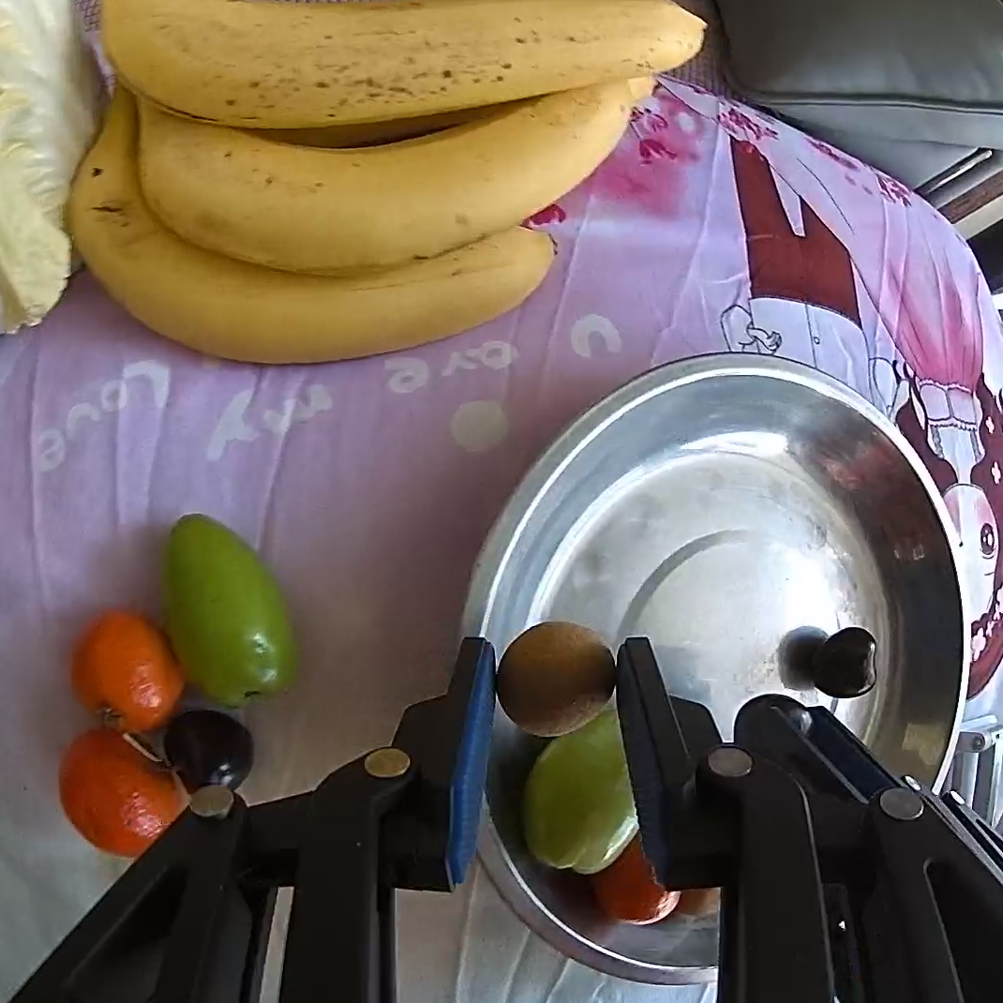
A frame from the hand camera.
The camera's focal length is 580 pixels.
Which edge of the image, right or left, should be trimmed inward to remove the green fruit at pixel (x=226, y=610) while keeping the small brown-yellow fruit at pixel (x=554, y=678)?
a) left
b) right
a)

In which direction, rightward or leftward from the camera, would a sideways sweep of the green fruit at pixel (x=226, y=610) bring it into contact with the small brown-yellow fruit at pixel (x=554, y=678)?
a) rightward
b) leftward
a)

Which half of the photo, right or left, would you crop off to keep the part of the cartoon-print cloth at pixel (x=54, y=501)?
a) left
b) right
b)

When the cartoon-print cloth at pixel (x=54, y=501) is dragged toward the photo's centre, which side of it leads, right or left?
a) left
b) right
b)

